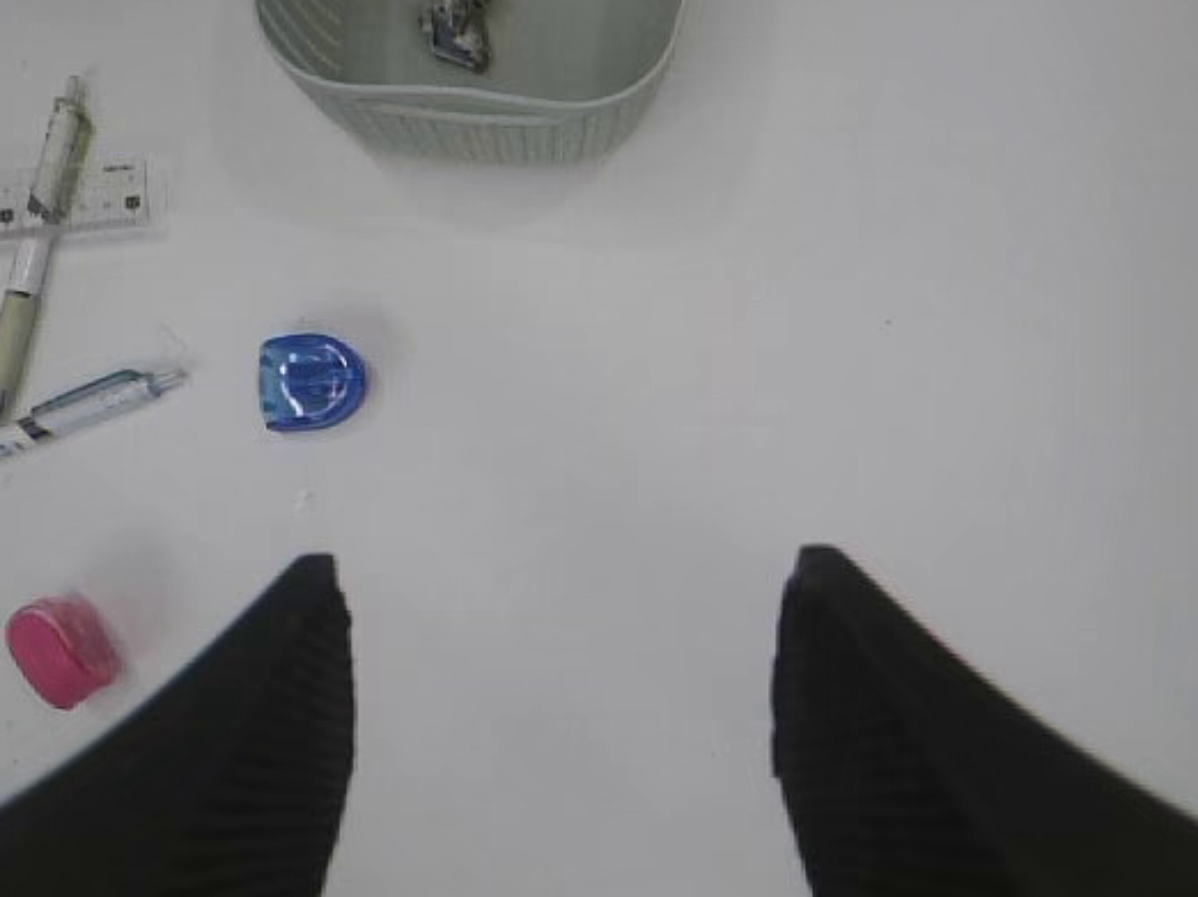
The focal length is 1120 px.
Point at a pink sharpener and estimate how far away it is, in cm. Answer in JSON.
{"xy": [58, 648], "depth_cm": 39.8}
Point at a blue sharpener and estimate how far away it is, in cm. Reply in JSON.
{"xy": [308, 381], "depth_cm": 43.7}
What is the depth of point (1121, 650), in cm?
42.9
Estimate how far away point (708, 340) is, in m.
0.456
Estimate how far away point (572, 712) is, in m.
0.427
